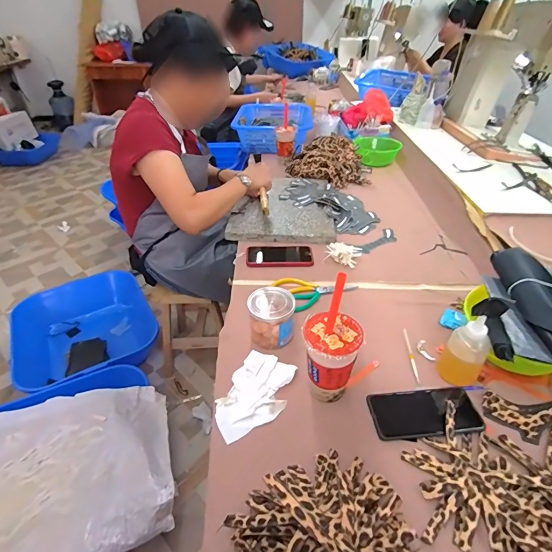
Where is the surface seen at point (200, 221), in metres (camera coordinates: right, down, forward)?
(-0.188, -0.134, 0.863)

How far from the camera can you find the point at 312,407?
0.558 metres

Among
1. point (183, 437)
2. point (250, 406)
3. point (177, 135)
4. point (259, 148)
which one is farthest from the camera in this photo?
point (259, 148)

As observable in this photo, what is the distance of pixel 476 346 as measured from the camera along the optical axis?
540 millimetres

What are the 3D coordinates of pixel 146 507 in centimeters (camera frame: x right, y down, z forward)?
(-31.0, 55.3, 83.2)

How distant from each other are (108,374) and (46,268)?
1.210m

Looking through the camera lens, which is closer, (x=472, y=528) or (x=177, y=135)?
(x=472, y=528)

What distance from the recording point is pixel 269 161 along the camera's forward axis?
1.413 m

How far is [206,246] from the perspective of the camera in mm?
1075

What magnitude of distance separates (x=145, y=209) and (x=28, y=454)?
743 millimetres

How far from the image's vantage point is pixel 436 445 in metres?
0.496

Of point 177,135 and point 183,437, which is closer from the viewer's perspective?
point 177,135

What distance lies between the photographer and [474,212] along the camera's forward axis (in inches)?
35.49

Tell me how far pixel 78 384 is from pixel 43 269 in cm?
117.6

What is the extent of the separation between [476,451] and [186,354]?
1.281 metres

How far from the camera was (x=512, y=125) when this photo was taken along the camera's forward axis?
1248 millimetres

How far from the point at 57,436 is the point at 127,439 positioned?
0.671 ft

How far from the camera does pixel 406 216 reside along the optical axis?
106.0cm

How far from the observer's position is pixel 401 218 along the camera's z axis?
1.052 meters

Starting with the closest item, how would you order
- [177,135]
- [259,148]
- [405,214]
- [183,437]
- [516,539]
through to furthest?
[516,539] → [177,135] → [405,214] → [183,437] → [259,148]

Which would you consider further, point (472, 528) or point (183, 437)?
point (183, 437)

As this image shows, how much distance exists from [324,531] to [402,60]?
9.291ft

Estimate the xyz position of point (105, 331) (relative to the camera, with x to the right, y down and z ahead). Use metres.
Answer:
(-0.797, 0.261, 1.626)
